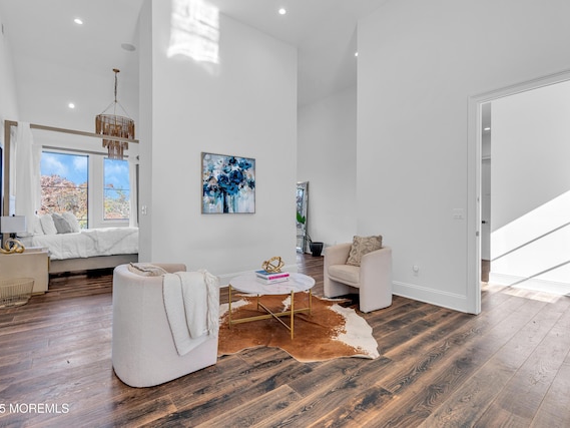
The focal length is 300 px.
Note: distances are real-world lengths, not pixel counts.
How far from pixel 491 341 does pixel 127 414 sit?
2872 millimetres

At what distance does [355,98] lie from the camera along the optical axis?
6.77m

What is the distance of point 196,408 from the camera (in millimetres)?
1731

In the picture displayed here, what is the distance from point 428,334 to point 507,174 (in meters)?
3.30

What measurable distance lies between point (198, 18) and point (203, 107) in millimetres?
1243

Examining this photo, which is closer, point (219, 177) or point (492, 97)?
point (492, 97)

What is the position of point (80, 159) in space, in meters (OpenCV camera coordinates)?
(-4.79, -1.27, 6.99)

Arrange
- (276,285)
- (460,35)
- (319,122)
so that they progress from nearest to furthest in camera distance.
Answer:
(276,285), (460,35), (319,122)

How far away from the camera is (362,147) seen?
4.45m

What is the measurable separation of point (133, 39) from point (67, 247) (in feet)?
12.1

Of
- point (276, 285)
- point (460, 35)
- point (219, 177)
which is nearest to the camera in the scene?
point (276, 285)

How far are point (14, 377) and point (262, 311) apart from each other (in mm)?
2073

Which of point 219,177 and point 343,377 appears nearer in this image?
point 343,377

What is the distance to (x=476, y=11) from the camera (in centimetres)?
325

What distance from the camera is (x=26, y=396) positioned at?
1862 millimetres

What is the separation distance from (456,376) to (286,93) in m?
4.66

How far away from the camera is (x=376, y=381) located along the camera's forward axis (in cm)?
199

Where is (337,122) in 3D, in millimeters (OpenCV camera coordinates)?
(1272, -2226, 7176)

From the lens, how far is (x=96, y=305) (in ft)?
12.0

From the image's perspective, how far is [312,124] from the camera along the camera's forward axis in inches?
312

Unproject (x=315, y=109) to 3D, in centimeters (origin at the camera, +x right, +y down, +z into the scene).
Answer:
(80, -277, 784)

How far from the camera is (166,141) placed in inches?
155

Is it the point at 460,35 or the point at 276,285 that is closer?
the point at 276,285
